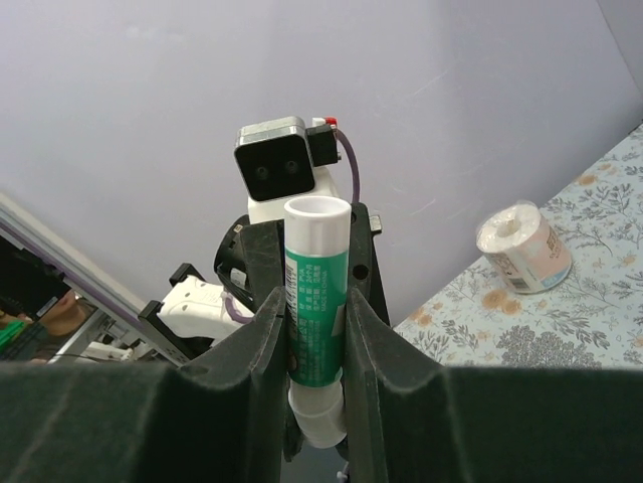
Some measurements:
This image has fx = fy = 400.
[INFO] the tape roll maximum length: 14.5 centimeters
[INFO] the small white cap at column 317, row 407 z distance from camera: 13.2 centimeters
[INFO] farthest of the tape roll and the glue stick: the tape roll
